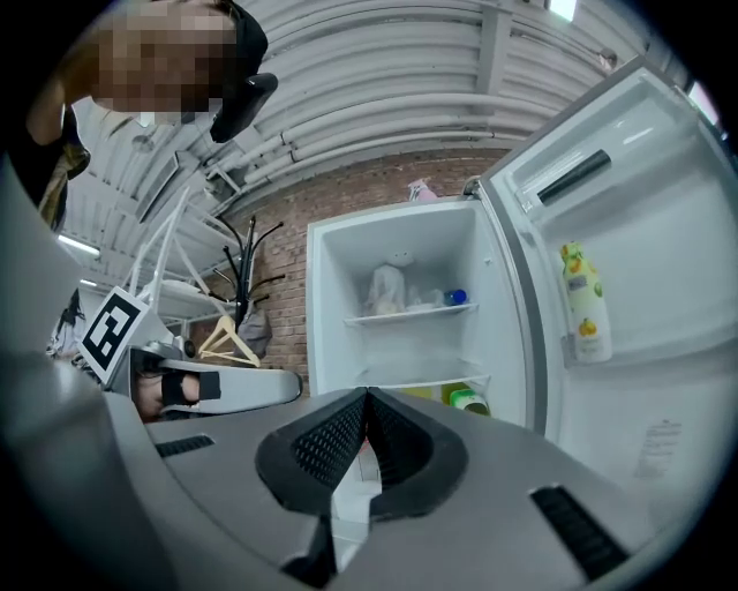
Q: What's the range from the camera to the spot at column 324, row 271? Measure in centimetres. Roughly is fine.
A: about 45 cm
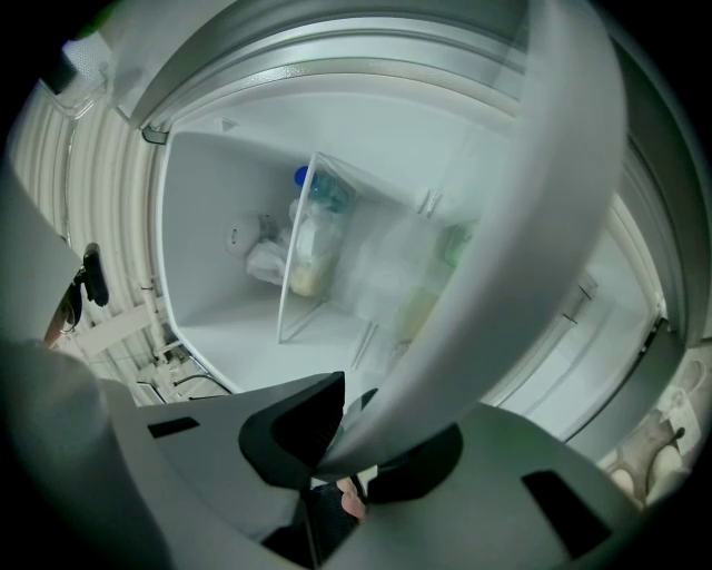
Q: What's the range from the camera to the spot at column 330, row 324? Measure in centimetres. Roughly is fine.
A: about 52 cm
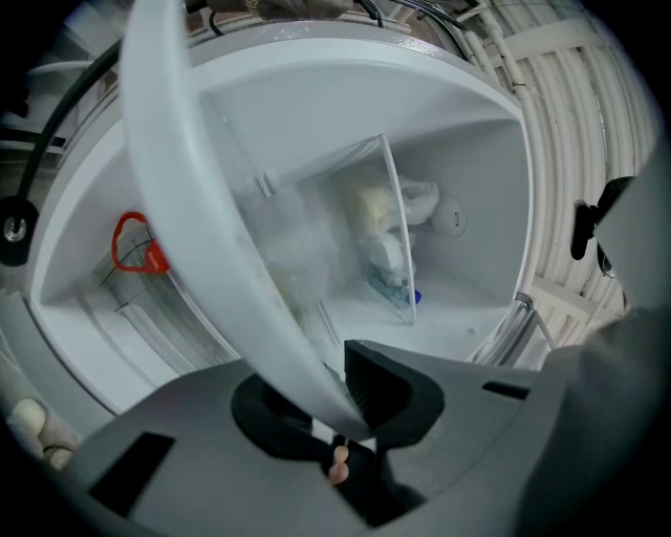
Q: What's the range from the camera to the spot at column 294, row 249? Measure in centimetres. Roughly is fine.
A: about 49 cm
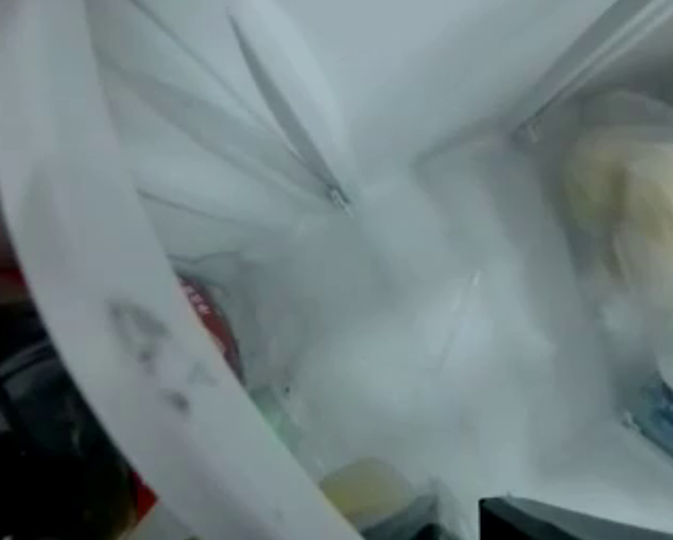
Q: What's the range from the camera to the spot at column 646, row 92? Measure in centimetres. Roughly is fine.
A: about 20 cm
